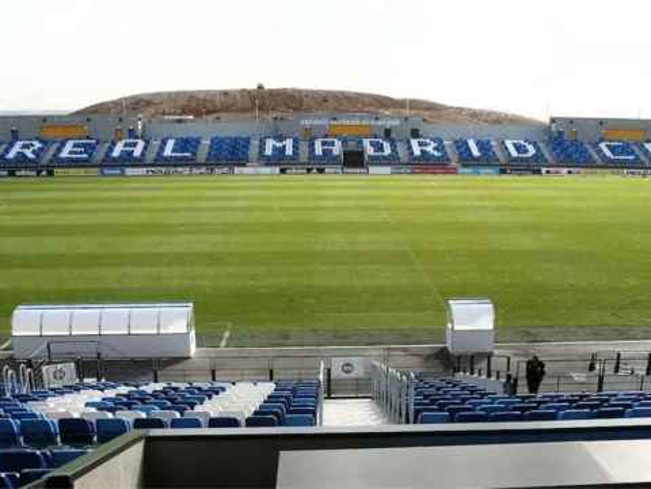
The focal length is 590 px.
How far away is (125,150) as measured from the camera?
60.2 meters

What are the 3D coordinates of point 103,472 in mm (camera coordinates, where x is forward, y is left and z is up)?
(2607, 987, -1011)

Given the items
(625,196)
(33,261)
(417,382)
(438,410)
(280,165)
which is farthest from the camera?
(280,165)

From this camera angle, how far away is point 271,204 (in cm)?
3657

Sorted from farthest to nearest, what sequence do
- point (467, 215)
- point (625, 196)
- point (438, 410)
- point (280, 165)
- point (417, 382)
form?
point (280, 165)
point (625, 196)
point (467, 215)
point (417, 382)
point (438, 410)

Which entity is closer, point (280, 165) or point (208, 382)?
point (208, 382)

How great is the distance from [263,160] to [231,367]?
1771 inches

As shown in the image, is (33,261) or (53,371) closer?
(53,371)

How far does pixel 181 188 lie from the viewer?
43.7 meters

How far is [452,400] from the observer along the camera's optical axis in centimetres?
934

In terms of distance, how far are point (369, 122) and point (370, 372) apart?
53.5 metres

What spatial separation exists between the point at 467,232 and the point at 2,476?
2673 centimetres

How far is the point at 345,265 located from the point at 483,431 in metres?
20.3

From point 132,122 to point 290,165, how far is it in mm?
19346

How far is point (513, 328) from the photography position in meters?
17.7

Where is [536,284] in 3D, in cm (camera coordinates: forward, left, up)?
(2132, -757, -144)

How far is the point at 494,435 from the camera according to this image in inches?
123

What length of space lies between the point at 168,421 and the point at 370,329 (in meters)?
11.8

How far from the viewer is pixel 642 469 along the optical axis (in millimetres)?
2214

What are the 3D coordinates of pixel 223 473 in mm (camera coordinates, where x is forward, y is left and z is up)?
(3006, 524, -1168)

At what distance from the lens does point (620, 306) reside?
19432 millimetres

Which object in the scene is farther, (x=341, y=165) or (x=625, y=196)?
(x=341, y=165)

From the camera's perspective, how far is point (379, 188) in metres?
44.8
